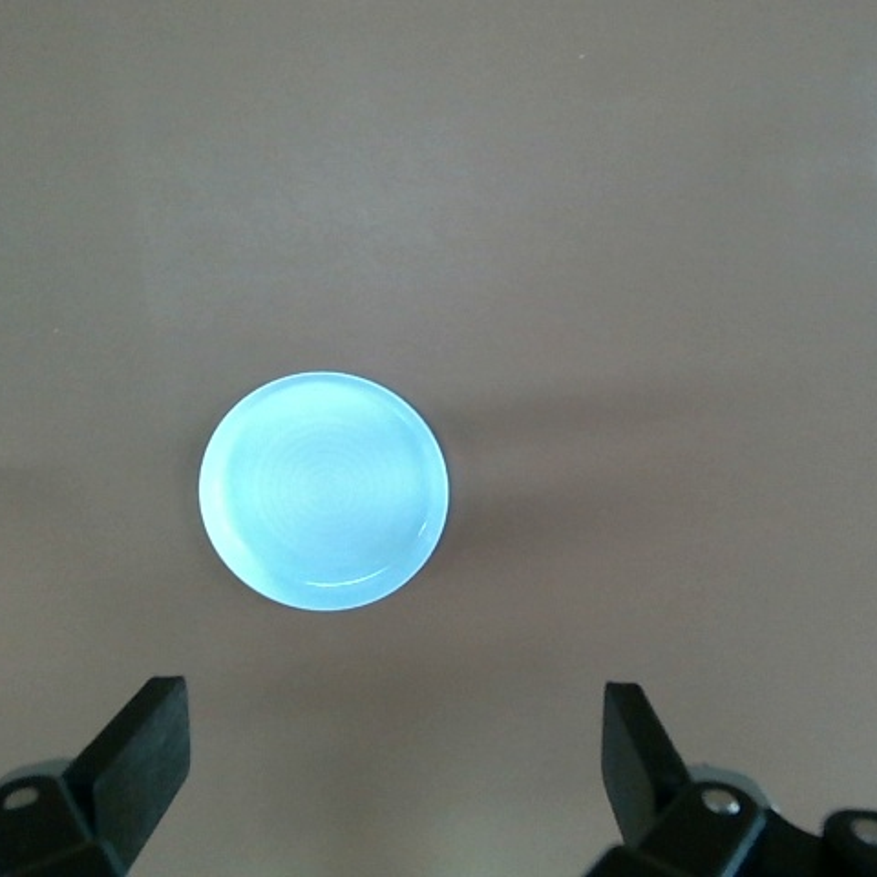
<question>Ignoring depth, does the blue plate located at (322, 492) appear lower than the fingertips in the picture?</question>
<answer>no</answer>
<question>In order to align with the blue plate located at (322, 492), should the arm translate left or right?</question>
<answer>left</answer>
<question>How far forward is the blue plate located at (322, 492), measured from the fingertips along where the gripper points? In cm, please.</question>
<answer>38.2</answer>
